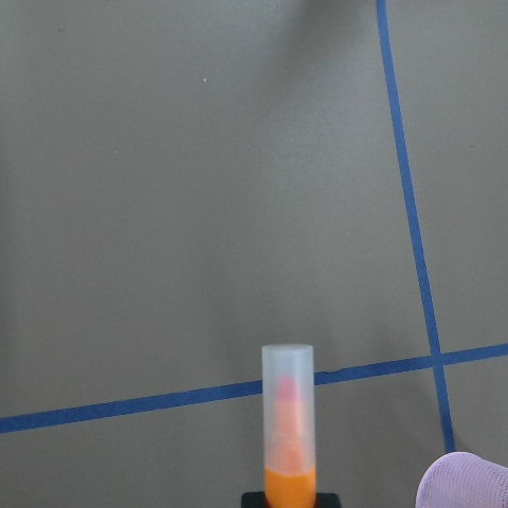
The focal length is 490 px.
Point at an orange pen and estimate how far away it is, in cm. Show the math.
Location: (289, 434)
Opposite edges: (264, 426), (315, 425)
Apparent size = sqrt((315 - 264)**2 + (426 - 425)**2) = 51 px
Real size ~ 1.7 cm
Depth = focal length * real size / apparent size = 490 * 1.7 / 51 = 16.3 cm
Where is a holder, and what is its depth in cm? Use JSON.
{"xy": [489, 492], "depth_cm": 33.6}
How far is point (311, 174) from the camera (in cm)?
41.1
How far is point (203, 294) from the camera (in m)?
0.374
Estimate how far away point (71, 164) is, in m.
0.362
